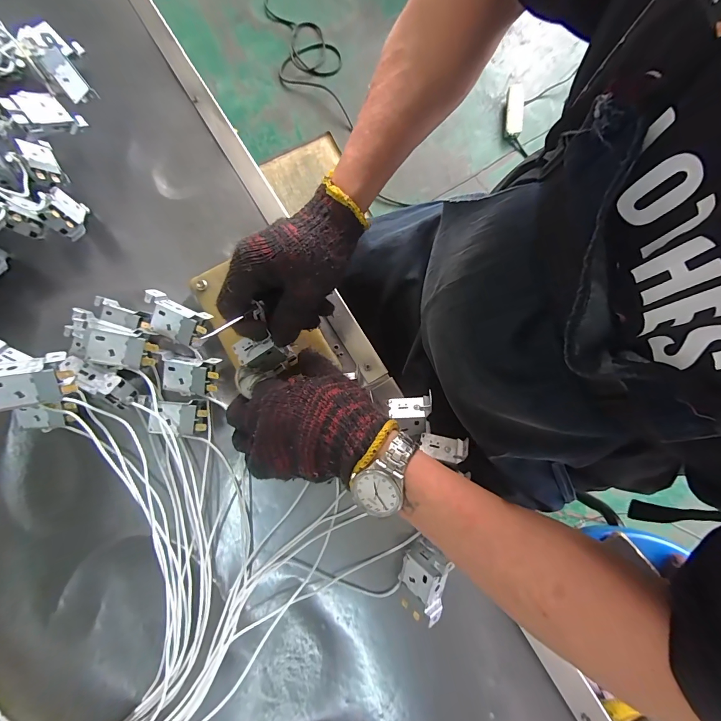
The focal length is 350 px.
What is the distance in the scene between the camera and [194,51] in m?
1.255

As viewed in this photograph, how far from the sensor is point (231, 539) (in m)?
0.346

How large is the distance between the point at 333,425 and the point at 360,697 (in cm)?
26.5

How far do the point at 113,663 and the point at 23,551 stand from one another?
0.145m

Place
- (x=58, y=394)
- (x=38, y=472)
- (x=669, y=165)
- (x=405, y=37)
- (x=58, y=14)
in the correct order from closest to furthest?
(x=669, y=165) < (x=405, y=37) < (x=58, y=394) < (x=38, y=472) < (x=58, y=14)

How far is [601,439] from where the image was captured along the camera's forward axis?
285 mm

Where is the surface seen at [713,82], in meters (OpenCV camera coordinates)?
(0.147, -0.116, 0.146)

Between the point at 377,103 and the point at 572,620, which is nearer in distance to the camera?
the point at 572,620

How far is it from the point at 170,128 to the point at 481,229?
1.304ft

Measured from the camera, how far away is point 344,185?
27.6 centimetres

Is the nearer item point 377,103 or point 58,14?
point 377,103

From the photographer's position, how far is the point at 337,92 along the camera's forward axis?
1.283 meters

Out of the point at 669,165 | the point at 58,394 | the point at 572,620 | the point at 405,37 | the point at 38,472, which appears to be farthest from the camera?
the point at 38,472

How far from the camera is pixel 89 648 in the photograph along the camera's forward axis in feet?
1.122

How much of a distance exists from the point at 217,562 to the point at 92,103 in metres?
0.547

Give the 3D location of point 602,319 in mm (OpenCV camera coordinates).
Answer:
(142, -24, 206)

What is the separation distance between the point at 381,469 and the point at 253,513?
176 millimetres

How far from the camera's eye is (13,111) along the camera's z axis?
1.173 feet

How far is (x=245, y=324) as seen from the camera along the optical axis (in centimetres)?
28.3

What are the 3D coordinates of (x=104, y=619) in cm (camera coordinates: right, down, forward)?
(-25.3, 25.5, 34.6)

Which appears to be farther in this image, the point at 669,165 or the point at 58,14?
the point at 58,14

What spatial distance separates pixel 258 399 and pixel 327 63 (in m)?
1.487

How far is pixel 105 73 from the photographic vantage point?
0.446 m
